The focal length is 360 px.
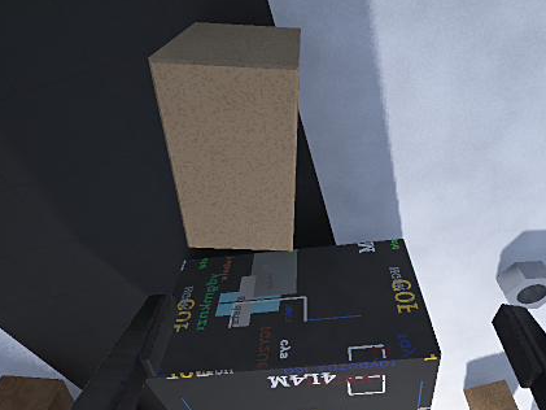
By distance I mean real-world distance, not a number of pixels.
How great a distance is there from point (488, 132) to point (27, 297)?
271 millimetres

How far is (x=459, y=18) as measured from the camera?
131mm

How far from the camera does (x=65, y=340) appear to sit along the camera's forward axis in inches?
10.13

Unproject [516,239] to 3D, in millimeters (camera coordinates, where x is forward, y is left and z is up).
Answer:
(181, -132, -19)

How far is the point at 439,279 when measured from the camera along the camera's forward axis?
202mm

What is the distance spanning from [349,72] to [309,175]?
48mm

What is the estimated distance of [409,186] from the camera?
16.9 cm

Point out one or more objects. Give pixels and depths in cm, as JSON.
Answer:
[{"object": "nut", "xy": [524, 278], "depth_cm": 18.0}, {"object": "box", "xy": [231, 131], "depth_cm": 10.5}]

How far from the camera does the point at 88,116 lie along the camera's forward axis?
0.164 m

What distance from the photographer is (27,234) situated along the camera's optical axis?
8.01 inches

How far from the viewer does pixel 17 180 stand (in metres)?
0.185

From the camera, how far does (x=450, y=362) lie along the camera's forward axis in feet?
0.813

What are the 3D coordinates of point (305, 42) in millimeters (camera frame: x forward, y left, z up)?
(140, -13, 59)
